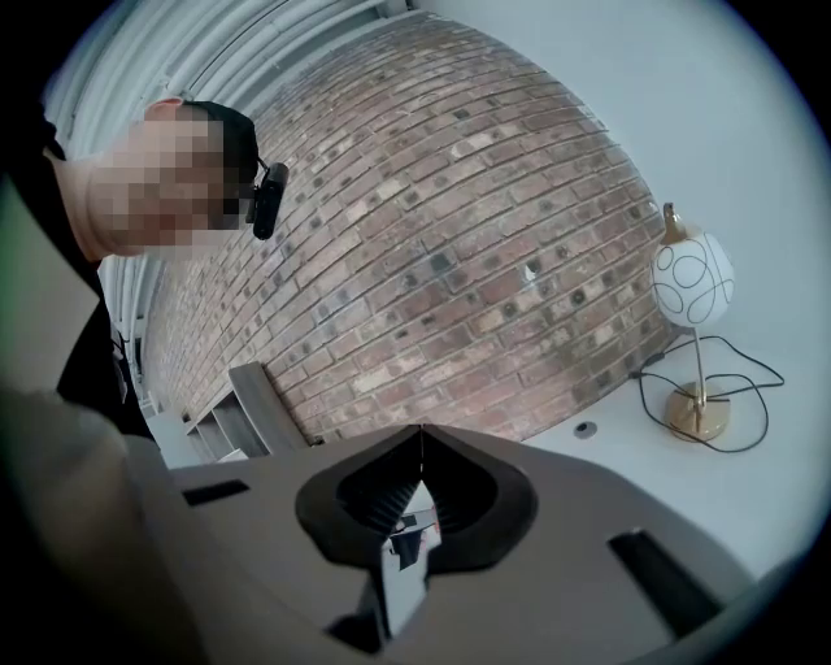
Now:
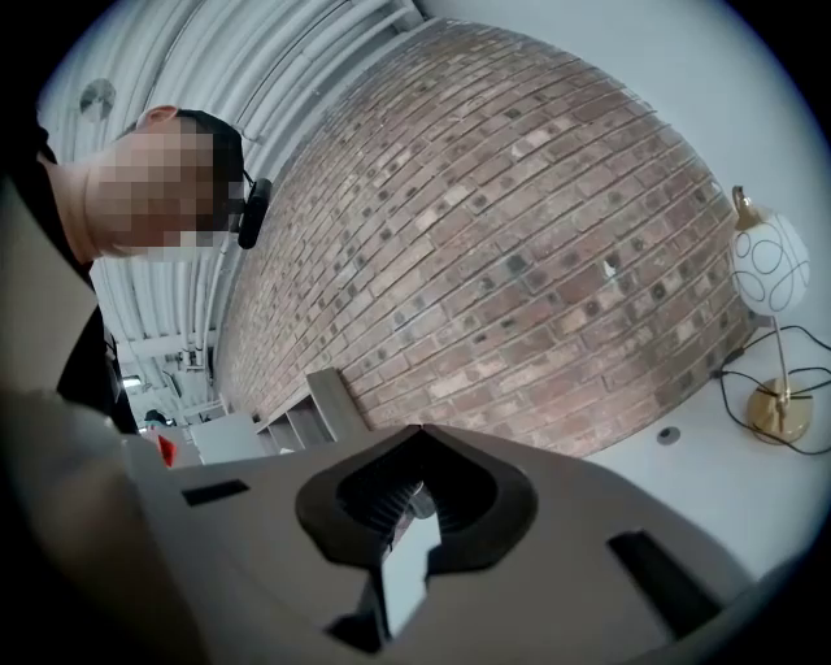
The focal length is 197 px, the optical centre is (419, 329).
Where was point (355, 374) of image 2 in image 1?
[280, 369]
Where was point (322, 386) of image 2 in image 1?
[247, 381]
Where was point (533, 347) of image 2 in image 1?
[451, 344]
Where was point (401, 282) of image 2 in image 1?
[327, 274]
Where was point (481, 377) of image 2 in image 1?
[402, 372]
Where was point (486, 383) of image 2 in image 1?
[407, 378]
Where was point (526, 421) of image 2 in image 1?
[446, 414]
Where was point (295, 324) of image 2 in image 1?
[220, 313]
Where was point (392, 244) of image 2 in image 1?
[321, 234]
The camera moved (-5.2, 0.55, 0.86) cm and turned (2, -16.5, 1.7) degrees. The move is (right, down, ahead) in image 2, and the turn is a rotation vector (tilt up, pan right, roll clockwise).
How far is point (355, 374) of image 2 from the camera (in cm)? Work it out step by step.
Same point in image 1: (280, 369)
Lens distortion: too large to triangulate
Estimated depth ~ 66.0 cm
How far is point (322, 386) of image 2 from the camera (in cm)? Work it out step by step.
Same point in image 1: (247, 381)
Lens distortion: too large to triangulate
Estimated depth ~ 60.2 cm
